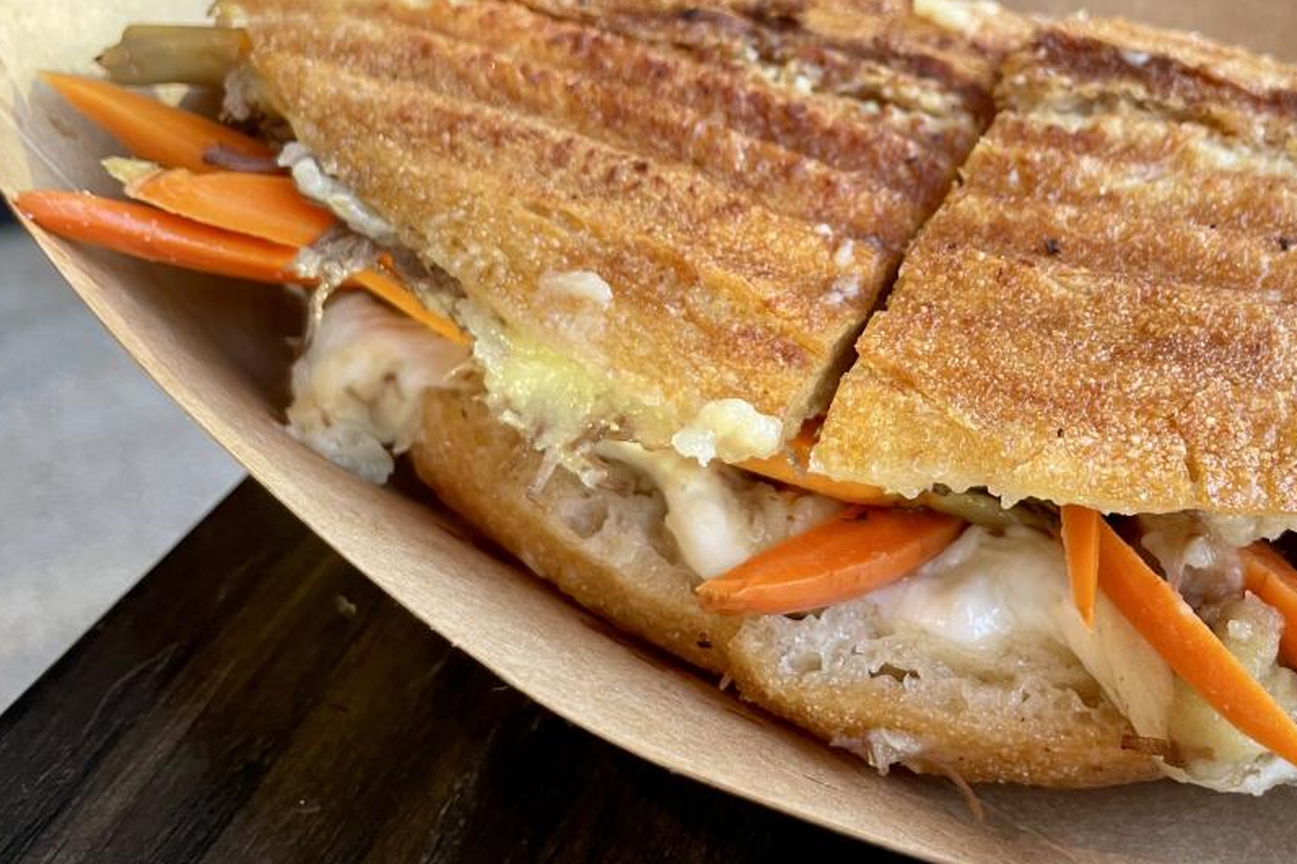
Q1. Distance of the bread top half located at <1016, 277> from the lens?
1: 234 millimetres 2: 158 millimetres 3: 347 millimetres 4: 106 millimetres
A1. 1

Q2. Where along the depth axis is the bread bottom half located at <768, 653>, counting from the camera?
1: 129 millimetres 2: 415 millimetres 3: 232 millimetres
A2. 3

Q3. Estimate the distance from the camera to pixel <362, 251>.
1: 586 millimetres 2: 385 millimetres 3: 253 millimetres 4: 891 millimetres
A3. 3

Q4. How far is pixel <1126, 692> from where the picture was taken?
1: 474 millimetres 2: 226 millimetres
A4. 2

Q5. what is distance of pixel <1130, 706> to the camera
1: 374 millimetres 2: 225 millimetres
A5. 2

Q6. In this picture, how far from the camera is pixel <912, 624>?
1: 102 millimetres 2: 354 millimetres 3: 154 millimetres 4: 234 millimetres
A6. 4

